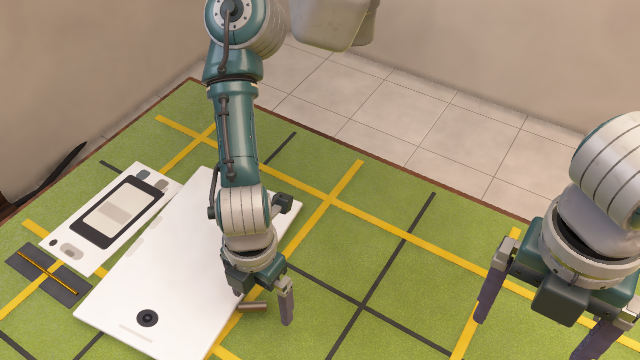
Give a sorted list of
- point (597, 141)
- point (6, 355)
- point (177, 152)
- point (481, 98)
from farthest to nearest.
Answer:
1. point (481, 98)
2. point (177, 152)
3. point (6, 355)
4. point (597, 141)

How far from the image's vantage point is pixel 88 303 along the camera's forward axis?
0.824 metres

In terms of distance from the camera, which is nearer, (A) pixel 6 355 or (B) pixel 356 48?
(A) pixel 6 355

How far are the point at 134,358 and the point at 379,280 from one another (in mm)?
399

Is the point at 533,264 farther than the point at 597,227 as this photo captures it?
Yes

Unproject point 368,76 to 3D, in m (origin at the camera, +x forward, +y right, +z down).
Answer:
(2.411, 0.227, -0.485)

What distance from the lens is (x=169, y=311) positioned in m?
0.813

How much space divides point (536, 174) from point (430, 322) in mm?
1377

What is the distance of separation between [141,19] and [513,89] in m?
1.572

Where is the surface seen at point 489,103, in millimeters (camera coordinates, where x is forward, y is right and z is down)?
(2270, 747, -337)

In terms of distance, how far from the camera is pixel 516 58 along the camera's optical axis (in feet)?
6.797

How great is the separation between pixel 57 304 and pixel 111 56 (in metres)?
1.457

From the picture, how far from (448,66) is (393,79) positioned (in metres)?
0.258

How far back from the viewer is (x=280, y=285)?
0.673 metres

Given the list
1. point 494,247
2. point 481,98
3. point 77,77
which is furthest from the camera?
point 481,98

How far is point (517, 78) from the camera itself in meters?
2.127

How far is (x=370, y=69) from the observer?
2447 millimetres

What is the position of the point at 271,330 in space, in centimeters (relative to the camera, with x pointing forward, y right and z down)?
(79.9, -7.5, 23.4)

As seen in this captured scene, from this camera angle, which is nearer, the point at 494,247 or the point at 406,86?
the point at 494,247

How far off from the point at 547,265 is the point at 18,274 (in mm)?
846

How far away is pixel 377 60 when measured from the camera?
247.3cm

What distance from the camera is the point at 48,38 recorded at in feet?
5.872

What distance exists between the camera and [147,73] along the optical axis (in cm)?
225.3
